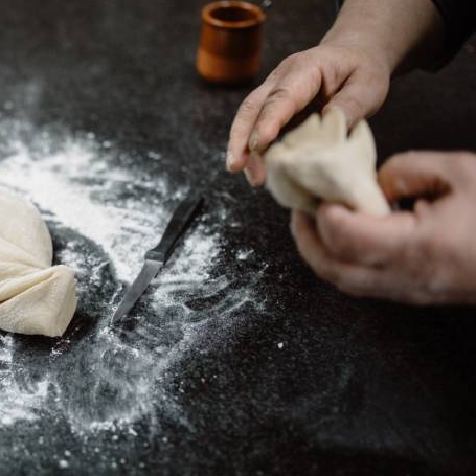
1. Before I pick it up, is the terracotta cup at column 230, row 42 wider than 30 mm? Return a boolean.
True
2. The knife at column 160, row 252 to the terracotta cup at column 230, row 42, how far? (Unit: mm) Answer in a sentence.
It's about 372 mm.
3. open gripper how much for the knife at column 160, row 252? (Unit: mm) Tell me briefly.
About 20 mm, judging by the image.
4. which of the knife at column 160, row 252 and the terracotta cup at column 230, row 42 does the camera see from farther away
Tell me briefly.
Probably the terracotta cup.
